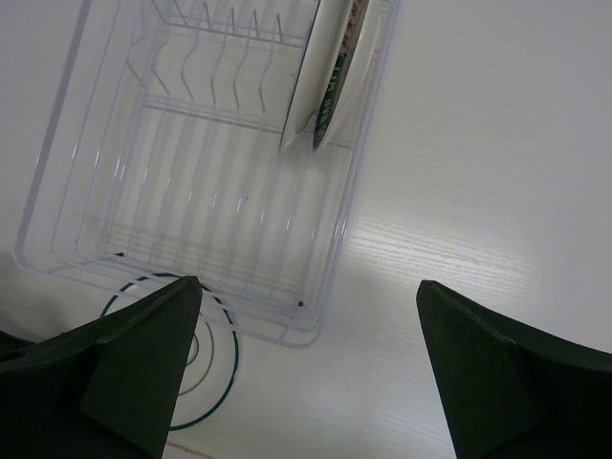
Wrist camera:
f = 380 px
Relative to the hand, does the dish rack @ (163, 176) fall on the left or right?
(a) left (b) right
(a) left
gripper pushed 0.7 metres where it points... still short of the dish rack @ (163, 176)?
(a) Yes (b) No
(b) No
